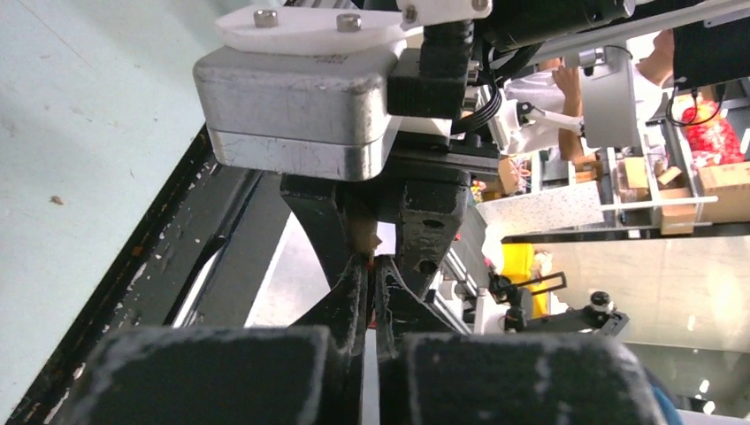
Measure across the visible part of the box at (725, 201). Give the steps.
Real size ~ 54.2 cm
Edge pixels: (724, 166), (726, 222)
Size in the image = sqrt((726 - 724)**2 + (222 - 166)**2) = 56 px
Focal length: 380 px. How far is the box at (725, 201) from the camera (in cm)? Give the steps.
Depth = focal length * real size / size in the image = 380 * 54.2 / 56 = 367.8 cm
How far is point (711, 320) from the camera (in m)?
4.092
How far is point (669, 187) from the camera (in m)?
3.769
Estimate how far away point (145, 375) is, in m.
0.032
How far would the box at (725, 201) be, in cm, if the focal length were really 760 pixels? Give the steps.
Depth = focal length * real size / size in the image = 760 * 54.2 / 56 = 735.6 cm
